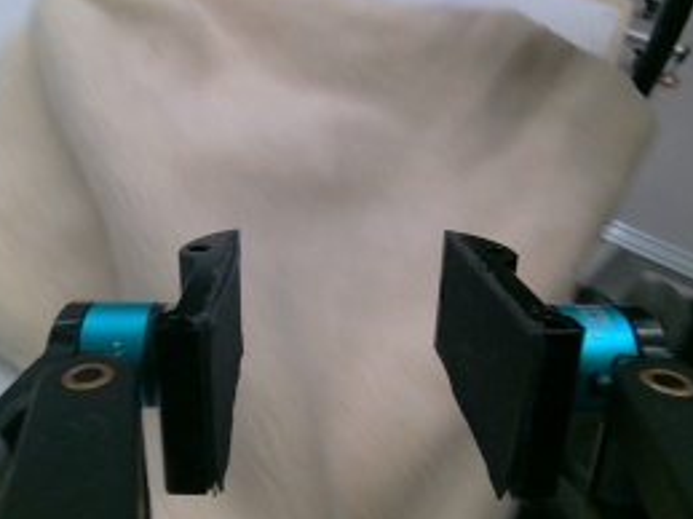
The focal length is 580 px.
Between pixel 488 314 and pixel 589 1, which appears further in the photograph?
pixel 589 1

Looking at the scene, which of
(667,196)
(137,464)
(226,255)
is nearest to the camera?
(137,464)

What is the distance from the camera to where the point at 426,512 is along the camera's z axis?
18.5 cm

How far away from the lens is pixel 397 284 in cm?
23.7

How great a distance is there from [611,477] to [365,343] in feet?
0.470

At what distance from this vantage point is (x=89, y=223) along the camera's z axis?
0.720 ft

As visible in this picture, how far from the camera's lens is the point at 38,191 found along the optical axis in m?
0.226

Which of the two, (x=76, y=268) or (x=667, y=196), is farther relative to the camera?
(x=667, y=196)

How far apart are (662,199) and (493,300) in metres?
1.367

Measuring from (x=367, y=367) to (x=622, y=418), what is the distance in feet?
0.466

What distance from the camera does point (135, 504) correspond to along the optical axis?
0.049 m

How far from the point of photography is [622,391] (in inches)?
2.78

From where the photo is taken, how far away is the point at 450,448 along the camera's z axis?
0.197m

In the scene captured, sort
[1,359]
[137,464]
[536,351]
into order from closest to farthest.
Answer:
[137,464] < [536,351] < [1,359]

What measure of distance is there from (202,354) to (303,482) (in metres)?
0.121

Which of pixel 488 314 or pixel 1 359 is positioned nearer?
pixel 488 314

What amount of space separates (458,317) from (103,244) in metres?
0.161

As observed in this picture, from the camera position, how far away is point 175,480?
0.079m

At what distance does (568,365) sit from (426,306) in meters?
0.160

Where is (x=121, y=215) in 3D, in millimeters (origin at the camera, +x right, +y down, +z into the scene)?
(-83, -16, 206)

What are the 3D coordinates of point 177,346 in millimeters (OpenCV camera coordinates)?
(-22, 11, 75)

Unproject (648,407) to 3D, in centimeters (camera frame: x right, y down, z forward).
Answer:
(3.3, 1.6, 6.7)

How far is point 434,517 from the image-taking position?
18.4 centimetres
